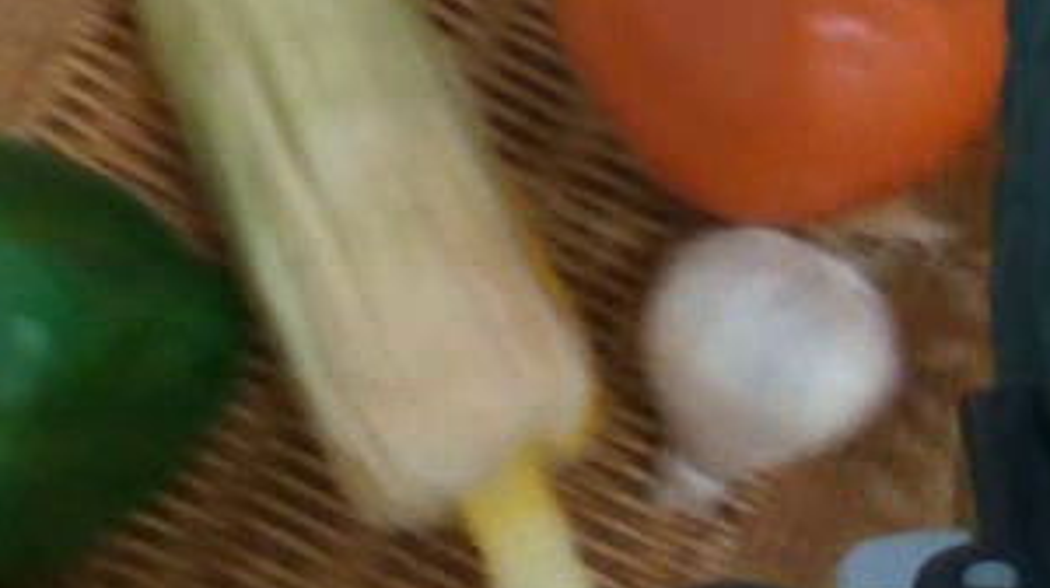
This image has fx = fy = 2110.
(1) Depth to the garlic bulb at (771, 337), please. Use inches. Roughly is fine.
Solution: 15 inches.
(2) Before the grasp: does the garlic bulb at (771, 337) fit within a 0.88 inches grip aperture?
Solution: No.
